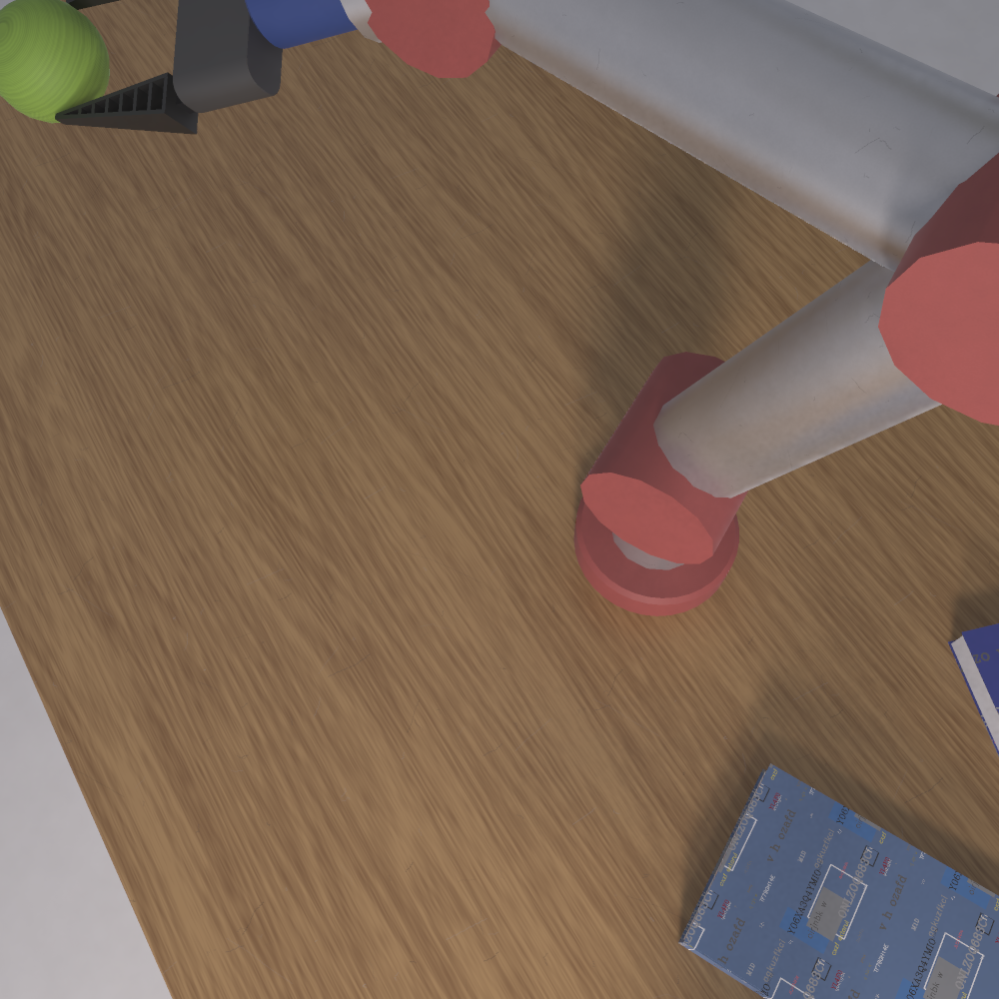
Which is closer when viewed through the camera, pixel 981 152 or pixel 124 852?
pixel 981 152

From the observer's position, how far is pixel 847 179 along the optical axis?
15.54 inches

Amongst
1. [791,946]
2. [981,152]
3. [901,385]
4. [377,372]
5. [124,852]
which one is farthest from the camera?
[377,372]

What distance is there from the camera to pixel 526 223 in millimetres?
945

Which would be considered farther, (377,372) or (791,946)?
(377,372)

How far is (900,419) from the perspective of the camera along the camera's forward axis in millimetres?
472

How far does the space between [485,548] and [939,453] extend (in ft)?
1.309

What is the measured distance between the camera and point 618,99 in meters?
0.473

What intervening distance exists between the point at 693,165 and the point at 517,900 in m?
0.705

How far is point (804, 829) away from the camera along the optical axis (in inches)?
26.85

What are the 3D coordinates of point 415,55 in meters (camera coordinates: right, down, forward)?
(-0.049, -0.257, 0.565)

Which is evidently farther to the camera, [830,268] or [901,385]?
[830,268]

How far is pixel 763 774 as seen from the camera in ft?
2.357

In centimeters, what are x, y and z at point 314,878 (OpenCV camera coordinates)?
(-13.2, 27.0, 69.2)

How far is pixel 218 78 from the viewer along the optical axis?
23.52 inches

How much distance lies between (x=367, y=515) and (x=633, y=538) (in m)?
0.243

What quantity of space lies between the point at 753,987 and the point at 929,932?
12.5cm

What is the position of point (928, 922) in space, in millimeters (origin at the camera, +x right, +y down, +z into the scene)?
(289, 285, 656)

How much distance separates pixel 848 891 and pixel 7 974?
1.179 m

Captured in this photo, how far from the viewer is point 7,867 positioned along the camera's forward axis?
1.378 m

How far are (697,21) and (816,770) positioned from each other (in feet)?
1.727

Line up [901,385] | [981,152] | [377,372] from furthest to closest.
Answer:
1. [377,372]
2. [901,385]
3. [981,152]

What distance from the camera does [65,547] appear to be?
80.2cm
